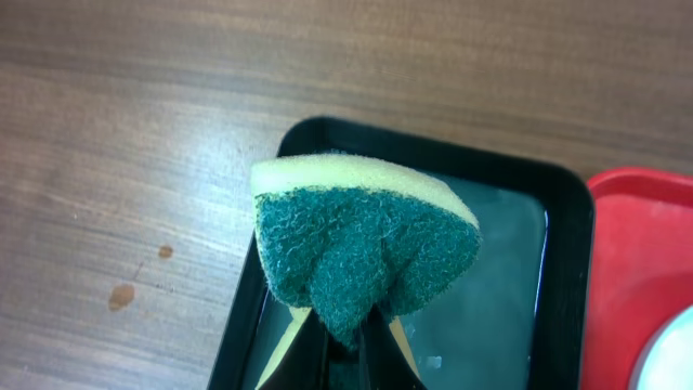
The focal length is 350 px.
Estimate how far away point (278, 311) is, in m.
0.230
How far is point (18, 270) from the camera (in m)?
0.250
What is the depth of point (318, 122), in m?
0.220
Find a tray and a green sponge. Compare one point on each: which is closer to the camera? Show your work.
Tray: at (641, 280), depth ≈ 22.1 cm
Green sponge: at (369, 238), depth ≈ 7.3 cm
Compare the depths: 7.3 < 22.1
Answer: green sponge
